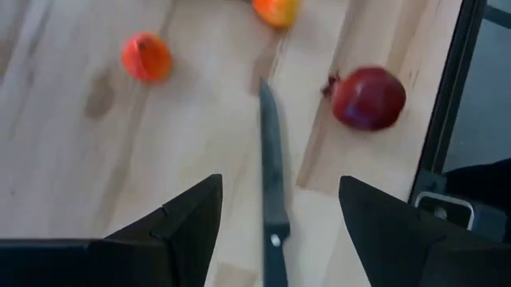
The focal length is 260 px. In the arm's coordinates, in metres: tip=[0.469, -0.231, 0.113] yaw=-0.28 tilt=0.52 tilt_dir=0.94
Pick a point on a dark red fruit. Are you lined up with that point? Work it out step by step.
Dark red fruit: at (368, 95)
Going straight down, the gripper lands at: (249, 186)
Error right in the picture: about 0.071 m
Error up in the picture: about 0.059 m
Picture right, in the arm's axes = (cos(yaw), sin(yaw)) = (cos(-0.28), sin(-0.28)) = (0.961, -0.276)
Picture up, in the arm's axes = (-sin(yaw), cos(yaw)) = (0.276, 0.961)
Move = error right * picture right + error up * picture up = 0.071 * (0.961, -0.276) + 0.059 * (0.276, 0.961) = (0.085, 0.037) m
New position = tip + move = (0.469, -0.231) + (0.085, 0.037) = (0.554, -0.194) m
Distance to move = sqrt(0.085^2 + 0.037^2) = 0.093 m
Lined up (within 0.02 m)? 0.093 >= 0.02, so no
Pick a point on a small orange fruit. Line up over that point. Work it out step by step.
Small orange fruit: at (146, 53)
Going straight down, the gripper lands at: (249, 186)
Error right in the picture: about -0.071 m
Error up in the picture: about 0.086 m
Picture right, in the arm's axes = (cos(yaw), sin(yaw)) = (cos(-0.28), sin(-0.28)) = (0.961, -0.276)
Picture up, in the arm's axes = (-sin(yaw), cos(yaw)) = (0.276, 0.961)
Move = error right * picture right + error up * picture up = -0.071 * (0.961, -0.276) + 0.086 * (0.276, 0.961) = (-0.044, 0.102) m
New position = tip + move = (0.469, -0.231) + (-0.044, 0.102) = (0.425, -0.129) m
Distance to move = sqrt((-0.044)^2 + 0.102^2) = 0.111 m
Lined up to begin with (within 0.02 m)? 0.111 >= 0.02, so no
